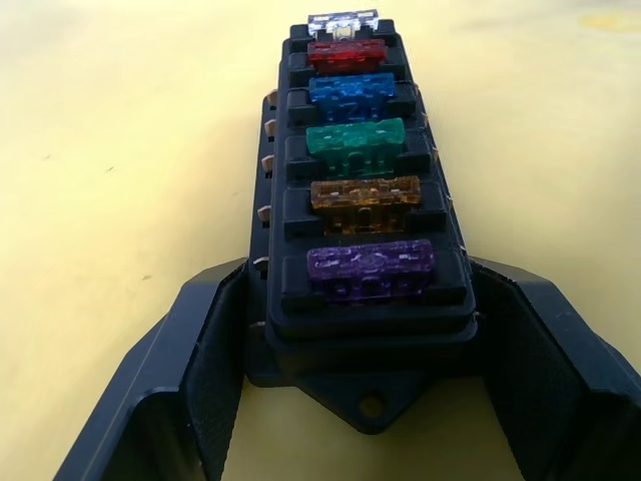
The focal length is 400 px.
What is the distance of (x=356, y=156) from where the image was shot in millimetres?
89

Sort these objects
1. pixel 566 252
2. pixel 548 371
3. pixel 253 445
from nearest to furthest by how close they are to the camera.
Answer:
pixel 548 371, pixel 253 445, pixel 566 252

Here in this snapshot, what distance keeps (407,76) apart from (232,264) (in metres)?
0.074

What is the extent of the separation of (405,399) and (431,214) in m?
0.037

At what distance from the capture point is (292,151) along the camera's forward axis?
0.094 meters

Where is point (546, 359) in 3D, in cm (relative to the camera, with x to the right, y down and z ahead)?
(3.6, 1.9, 6.2)

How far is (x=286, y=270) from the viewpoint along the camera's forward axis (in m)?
0.071

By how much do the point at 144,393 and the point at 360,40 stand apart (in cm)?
10.9

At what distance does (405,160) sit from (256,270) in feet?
0.141

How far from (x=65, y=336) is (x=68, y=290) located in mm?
14

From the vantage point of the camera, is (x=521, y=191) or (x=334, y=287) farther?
(x=521, y=191)

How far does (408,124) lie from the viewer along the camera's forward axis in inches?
4.09

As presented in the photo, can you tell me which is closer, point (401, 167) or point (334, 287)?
point (334, 287)

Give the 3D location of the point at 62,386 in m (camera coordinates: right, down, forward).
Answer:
(-0.062, 0.035, 0.092)

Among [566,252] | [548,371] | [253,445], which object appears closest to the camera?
[548,371]

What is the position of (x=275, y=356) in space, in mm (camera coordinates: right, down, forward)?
(-9, 22, 74)

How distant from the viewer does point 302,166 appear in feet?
0.297

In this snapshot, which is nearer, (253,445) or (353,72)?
(253,445)

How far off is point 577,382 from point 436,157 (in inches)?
2.65

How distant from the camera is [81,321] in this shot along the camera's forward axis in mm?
102

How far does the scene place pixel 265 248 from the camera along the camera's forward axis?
0.098m

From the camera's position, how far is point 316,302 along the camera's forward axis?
0.070 meters

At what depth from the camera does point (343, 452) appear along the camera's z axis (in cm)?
8.1
